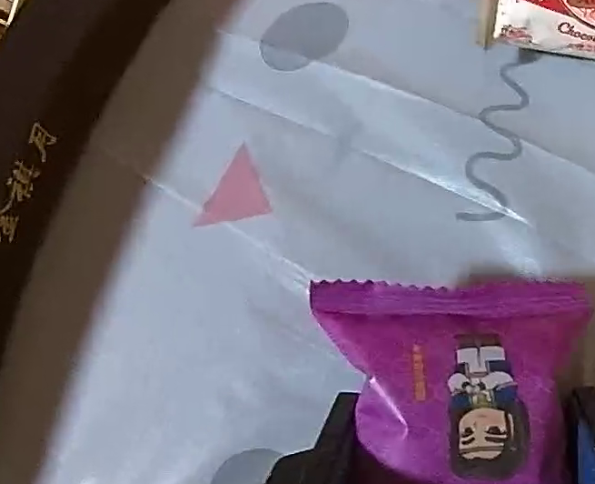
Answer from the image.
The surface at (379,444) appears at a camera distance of 10 cm.
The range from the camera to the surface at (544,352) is 10 cm.
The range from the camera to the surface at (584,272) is 12 cm.
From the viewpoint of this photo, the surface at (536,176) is 13 cm away.
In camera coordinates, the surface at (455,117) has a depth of 14 cm.
